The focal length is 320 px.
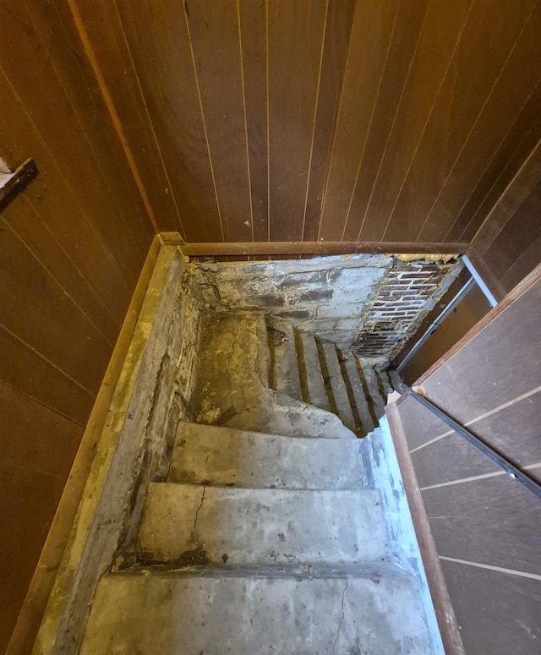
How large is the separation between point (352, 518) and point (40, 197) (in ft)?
5.95

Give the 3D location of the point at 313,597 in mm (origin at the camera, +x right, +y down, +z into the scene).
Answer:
(164, 1037, 1247)

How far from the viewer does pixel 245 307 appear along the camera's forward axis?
275cm

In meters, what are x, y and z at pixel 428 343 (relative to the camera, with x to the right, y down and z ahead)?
(1.56, 0.16, 3.21)

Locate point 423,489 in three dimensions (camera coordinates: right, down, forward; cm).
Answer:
(57, 60, 121)

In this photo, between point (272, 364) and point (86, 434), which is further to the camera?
point (272, 364)

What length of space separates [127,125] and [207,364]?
1643mm

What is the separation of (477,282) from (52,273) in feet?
7.99

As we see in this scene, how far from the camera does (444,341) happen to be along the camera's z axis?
3016 mm

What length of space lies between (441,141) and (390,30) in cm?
55

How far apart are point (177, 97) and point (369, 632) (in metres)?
2.20

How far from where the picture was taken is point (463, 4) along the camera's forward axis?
1.12 meters

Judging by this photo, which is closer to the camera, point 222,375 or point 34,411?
point 34,411

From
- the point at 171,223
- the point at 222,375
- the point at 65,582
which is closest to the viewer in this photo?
the point at 65,582

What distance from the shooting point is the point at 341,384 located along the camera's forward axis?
3166 millimetres

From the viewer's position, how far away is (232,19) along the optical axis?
1.12 m

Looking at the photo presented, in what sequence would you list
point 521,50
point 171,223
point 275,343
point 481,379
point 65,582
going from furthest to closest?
point 275,343, point 171,223, point 521,50, point 65,582, point 481,379

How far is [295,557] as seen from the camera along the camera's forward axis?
4.77ft

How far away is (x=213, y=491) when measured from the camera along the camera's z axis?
159 centimetres

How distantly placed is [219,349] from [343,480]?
135 cm

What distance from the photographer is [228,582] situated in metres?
1.25

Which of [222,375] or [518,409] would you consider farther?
[222,375]

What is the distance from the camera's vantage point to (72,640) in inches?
41.6
